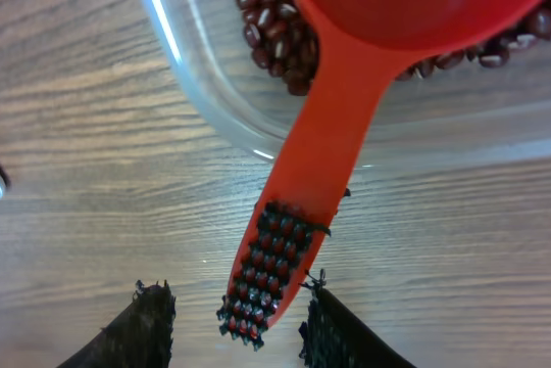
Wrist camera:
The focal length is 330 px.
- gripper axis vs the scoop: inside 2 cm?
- No.
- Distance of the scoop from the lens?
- 8.4 cm.
